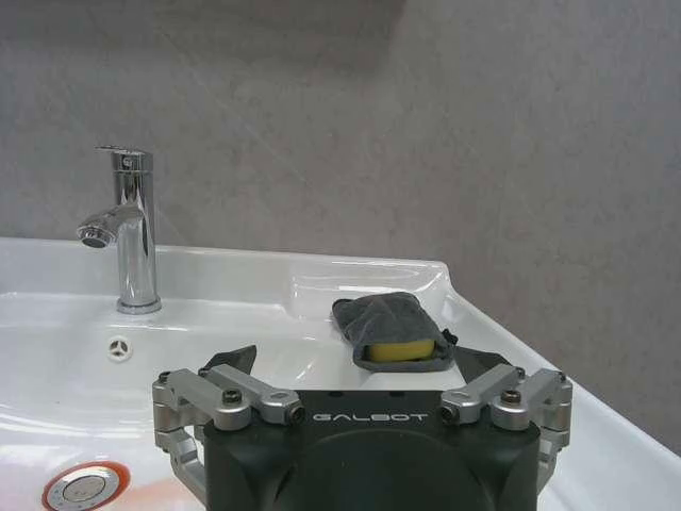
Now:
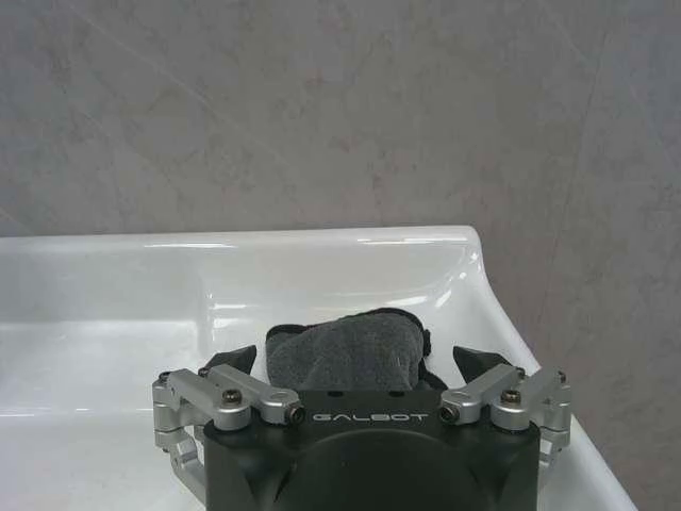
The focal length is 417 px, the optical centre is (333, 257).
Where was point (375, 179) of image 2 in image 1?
[391, 230]
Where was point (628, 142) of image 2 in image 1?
[524, 222]
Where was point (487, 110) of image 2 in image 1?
[451, 199]
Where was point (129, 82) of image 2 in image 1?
[270, 167]
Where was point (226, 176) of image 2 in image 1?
[310, 221]
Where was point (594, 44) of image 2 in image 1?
[502, 172]
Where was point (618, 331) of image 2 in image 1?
[532, 341]
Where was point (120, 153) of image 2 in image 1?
[254, 203]
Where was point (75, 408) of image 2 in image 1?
[229, 330]
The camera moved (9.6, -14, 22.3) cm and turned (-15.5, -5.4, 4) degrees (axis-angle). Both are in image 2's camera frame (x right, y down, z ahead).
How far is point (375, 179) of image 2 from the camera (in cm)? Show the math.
Same point in image 1: (391, 230)
Lens distortion: small
Without the rotation = (391, 230) rotated by (15.5, 5.4, -4) degrees = (430, 104)
Parallax in y = 104 - 179 = -75 px
Pixels from centre = 104 - 257 = -153 px
Depth = (focal length · move down - pixels from centre · move ahead) / parallax = (417 · (-14) - (-153) · 22.3) / (-75) = (-5838 - (-3411.9)) / (-75) = -2426.1 / (-75) = 32.3 cm
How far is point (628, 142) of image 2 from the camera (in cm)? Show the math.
Same point in image 1: (524, 222)
Lens distortion: small
Without the rotation = (524, 222) rotated by (15.5, 5.4, -4) degrees = (582, 81)
Parallax in y = 81 - 142 = -61 px
Pixels from centre = 81 - 257 = -176 px
Depth = (focal length · move down - pixels from centre · move ahead) / parallax = (417 · (-14) - (-176) · 22.3) / (-61) = (-5838 - (-3924.8)) / (-61) = -1913.2 / (-61) = 31.4 cm
